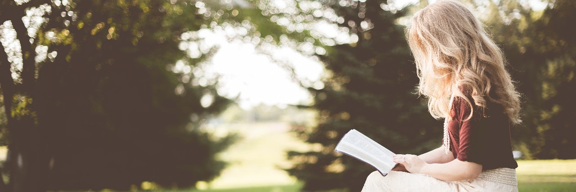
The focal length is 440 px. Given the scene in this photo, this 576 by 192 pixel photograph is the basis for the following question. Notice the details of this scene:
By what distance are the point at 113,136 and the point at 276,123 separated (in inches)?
1536

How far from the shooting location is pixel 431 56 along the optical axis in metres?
1.96

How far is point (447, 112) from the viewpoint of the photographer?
74.6 inches

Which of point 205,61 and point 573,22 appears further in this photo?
point 205,61

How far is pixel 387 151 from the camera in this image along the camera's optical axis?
2.10 meters

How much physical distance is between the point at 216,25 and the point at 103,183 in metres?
5.13

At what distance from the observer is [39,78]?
4.81 metres

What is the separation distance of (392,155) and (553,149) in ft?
28.1

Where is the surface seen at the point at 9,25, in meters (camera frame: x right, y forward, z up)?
(-2.73, 4.33, 0.69)

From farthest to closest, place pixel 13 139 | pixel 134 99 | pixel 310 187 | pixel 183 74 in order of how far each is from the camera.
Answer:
pixel 183 74
pixel 134 99
pixel 310 187
pixel 13 139

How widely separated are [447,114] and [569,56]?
7.43m

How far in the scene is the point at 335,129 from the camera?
848cm

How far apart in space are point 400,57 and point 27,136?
6.10 meters

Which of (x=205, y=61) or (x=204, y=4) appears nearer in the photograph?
(x=204, y=4)

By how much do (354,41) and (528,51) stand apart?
4.14 meters

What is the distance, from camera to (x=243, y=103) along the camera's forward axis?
13523 millimetres

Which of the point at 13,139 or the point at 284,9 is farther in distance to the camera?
the point at 284,9

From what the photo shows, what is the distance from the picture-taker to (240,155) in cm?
3538

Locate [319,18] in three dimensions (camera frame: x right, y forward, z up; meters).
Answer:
(0.76, 10.75, 1.89)

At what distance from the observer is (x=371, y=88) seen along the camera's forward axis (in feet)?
27.5

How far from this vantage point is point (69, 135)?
7336 mm

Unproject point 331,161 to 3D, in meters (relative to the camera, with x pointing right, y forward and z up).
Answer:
(0.86, 8.73, -1.30)

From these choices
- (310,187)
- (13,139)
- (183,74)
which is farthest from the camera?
(183,74)
